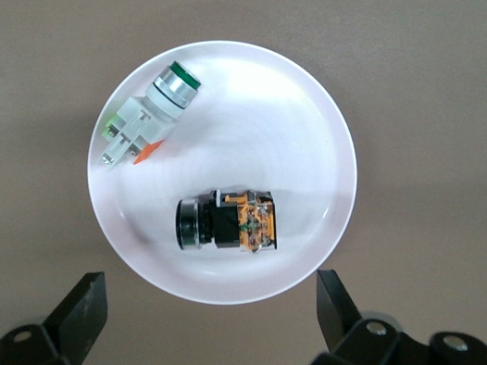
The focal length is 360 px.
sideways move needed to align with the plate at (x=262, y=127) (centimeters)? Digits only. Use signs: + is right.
+3

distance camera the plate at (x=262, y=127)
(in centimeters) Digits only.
25

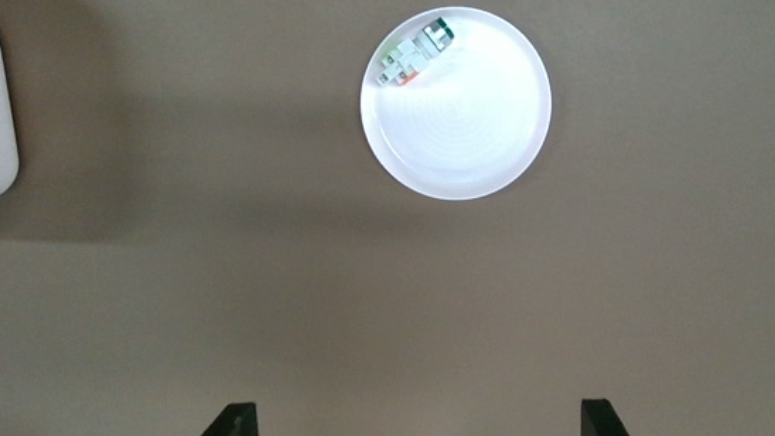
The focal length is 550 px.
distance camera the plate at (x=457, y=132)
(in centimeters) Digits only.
55

